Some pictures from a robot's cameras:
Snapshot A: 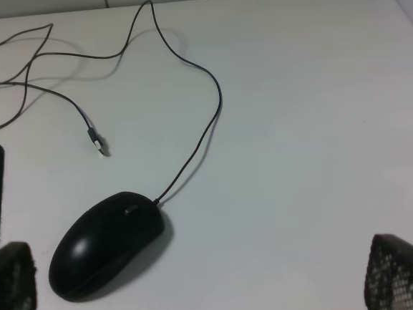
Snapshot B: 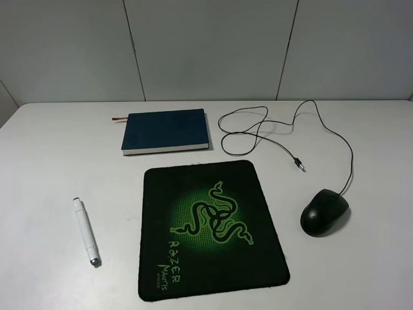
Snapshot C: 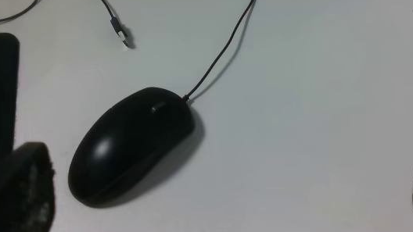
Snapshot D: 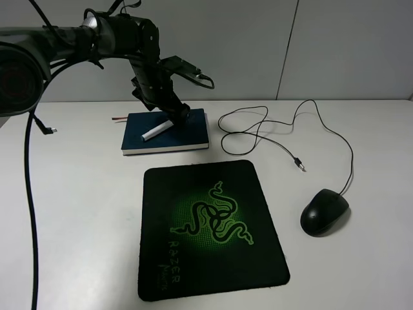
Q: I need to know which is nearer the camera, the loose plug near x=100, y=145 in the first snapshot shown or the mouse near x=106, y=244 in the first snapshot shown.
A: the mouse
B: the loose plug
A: A
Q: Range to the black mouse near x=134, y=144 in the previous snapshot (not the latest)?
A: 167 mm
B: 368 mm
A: B
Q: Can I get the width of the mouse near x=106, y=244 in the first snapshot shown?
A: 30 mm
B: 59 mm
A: B
